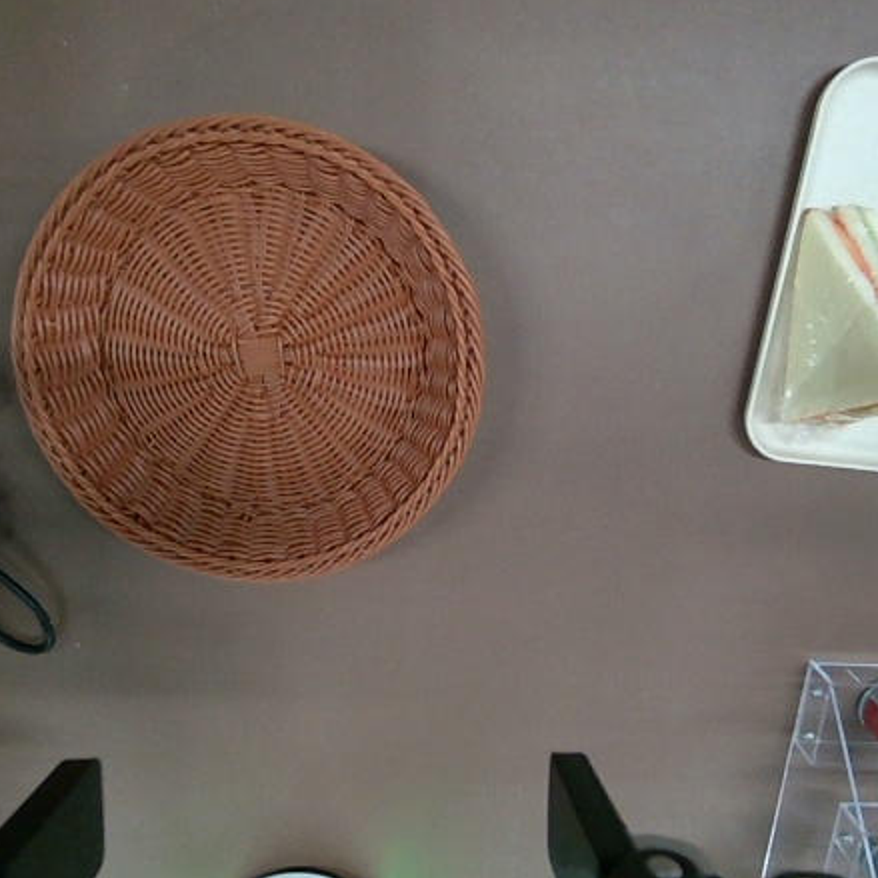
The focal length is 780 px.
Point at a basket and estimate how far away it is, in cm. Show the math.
Location: (253, 357)
Opposite edges: (15, 348), (483, 348)
Span in the image = 483 - 15 = 468 px
Physical span ~ 28.7 cm
Depth = focal length * physical span / span in the image = 780 * 28.7 / 468 = 47.8 cm
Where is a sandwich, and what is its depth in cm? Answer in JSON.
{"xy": [865, 347], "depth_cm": 47.3}
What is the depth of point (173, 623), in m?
0.590
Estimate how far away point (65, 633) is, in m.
0.591
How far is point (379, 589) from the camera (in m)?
0.585
